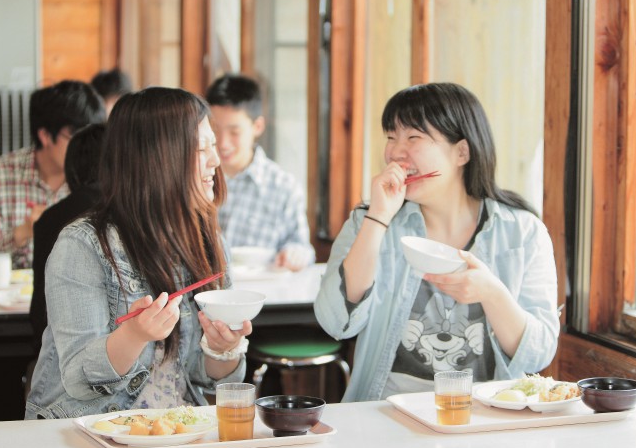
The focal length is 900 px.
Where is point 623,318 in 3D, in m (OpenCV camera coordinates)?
(0.76, 0.24, 2.24)

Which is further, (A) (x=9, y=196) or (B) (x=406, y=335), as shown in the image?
(A) (x=9, y=196)

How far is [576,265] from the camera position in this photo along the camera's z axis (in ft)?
7.57

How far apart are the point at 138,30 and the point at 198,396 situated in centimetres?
474

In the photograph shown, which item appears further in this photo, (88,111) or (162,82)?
(162,82)

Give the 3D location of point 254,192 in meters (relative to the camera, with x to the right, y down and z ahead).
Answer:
(-0.30, -0.15, 4.19)

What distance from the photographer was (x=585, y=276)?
2.29m

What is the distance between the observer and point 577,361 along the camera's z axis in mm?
2331

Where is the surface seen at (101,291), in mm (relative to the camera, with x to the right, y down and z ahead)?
(-464, 145, 1933)

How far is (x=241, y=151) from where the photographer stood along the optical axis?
13.3 feet

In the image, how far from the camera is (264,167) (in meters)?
4.20

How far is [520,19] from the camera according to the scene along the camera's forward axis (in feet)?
8.86

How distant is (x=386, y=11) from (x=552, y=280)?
2.01 m

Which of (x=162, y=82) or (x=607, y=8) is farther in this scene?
(x=162, y=82)

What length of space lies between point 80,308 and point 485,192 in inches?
40.7

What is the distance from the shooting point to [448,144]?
7.28ft

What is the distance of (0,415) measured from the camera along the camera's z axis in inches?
129

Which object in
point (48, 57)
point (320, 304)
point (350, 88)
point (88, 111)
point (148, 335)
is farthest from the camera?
point (48, 57)

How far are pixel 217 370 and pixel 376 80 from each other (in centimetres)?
226

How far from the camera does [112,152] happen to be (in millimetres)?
2023

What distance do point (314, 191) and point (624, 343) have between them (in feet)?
8.95

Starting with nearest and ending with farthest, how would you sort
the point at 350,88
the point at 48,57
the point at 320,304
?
the point at 320,304, the point at 350,88, the point at 48,57

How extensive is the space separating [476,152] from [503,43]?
2.37 ft
